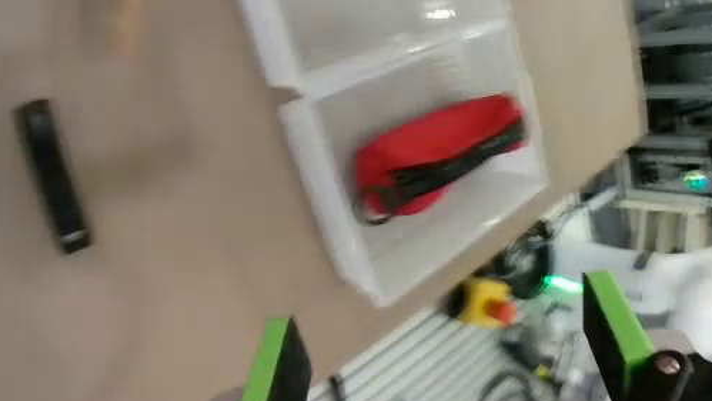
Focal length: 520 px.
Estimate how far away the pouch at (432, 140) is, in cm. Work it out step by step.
Actual size ≈ 7.8 cm
Edges: (422, 115), (451, 183)
Size in the image = √((451 - 422)² + (183 - 115)²) = 74 px
Depth = focal length × actual size / size in the image = 520 × 7.8 / 74 = 54.8 cm
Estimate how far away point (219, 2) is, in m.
0.430
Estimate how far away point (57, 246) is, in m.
0.327
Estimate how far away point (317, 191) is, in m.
0.480
